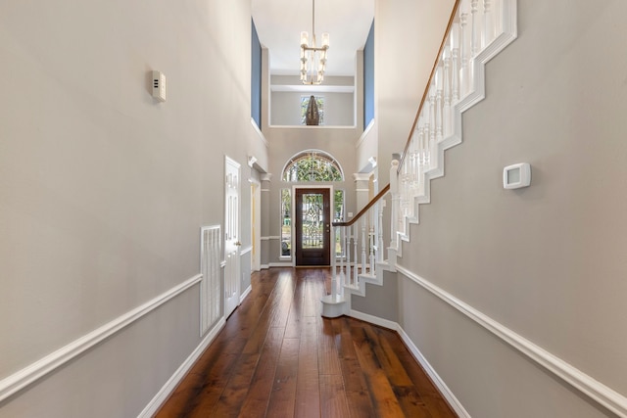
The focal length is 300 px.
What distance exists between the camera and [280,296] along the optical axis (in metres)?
4.69

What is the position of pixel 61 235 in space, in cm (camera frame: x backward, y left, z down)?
(-119, 100, 10)

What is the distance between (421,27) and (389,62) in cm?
92

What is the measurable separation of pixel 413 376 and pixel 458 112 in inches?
76.3

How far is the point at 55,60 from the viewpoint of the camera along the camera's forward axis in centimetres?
115

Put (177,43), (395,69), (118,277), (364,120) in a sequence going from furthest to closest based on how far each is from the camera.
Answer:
(364,120), (395,69), (177,43), (118,277)

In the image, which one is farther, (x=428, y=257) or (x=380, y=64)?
(x=380, y=64)

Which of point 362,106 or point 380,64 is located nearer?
point 380,64

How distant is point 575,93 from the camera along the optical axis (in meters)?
1.01

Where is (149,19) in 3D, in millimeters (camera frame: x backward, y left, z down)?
(-1831, 1000, -1159)

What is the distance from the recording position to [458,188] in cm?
187

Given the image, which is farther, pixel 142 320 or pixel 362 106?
pixel 362 106

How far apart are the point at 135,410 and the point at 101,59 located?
1.87 m

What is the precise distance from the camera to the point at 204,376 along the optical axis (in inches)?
92.2

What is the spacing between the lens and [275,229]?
289 inches

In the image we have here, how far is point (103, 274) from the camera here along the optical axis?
1428 millimetres

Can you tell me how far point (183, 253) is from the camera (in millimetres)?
2369

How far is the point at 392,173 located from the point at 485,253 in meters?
1.74

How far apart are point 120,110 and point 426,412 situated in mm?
2497

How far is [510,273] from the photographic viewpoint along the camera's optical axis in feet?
4.43

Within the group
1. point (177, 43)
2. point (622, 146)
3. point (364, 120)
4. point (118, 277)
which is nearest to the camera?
point (622, 146)

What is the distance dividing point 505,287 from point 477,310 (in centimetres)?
29

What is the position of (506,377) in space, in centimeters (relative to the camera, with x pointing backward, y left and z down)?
(-139, -89, 78)
